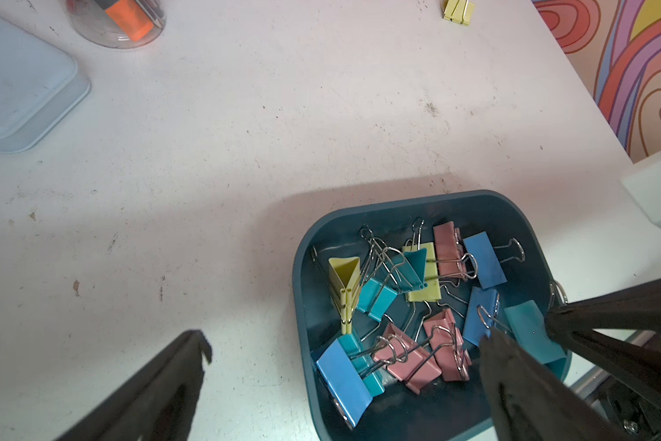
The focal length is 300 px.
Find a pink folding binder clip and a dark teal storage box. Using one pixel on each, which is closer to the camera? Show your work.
Pink folding binder clip: at (440, 326), depth ≈ 25.6 cm
Dark teal storage box: at (407, 421), depth ≈ 22.8 cm
Compare the depths: 22.8 < 25.6
Closer to the camera: dark teal storage box
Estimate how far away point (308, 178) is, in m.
0.31
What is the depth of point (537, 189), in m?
0.41
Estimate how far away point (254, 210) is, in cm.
27.9
